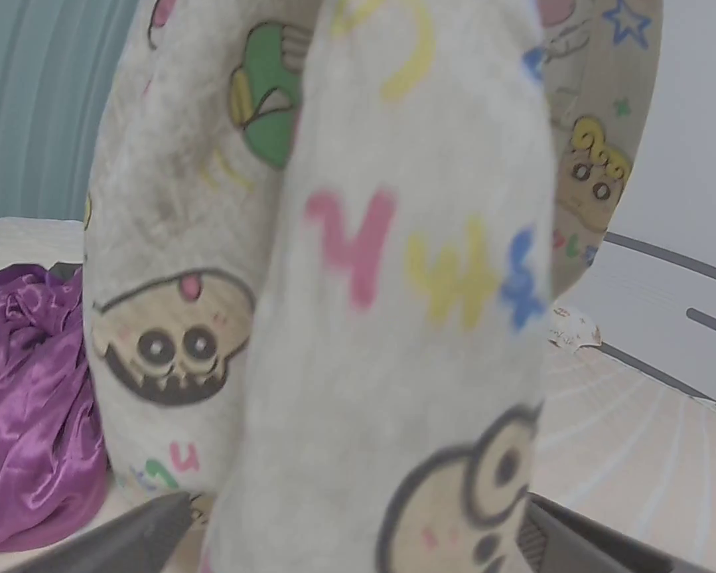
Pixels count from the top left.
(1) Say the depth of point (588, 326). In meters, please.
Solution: It's 1.147m away.
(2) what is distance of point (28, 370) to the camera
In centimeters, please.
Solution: 14.8cm.
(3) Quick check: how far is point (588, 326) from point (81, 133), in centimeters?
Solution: Straight line: 202.1cm.
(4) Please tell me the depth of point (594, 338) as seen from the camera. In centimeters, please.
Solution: The depth is 118.1cm.
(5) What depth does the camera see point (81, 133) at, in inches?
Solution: 39.7in.
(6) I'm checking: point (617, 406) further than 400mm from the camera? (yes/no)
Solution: Yes.
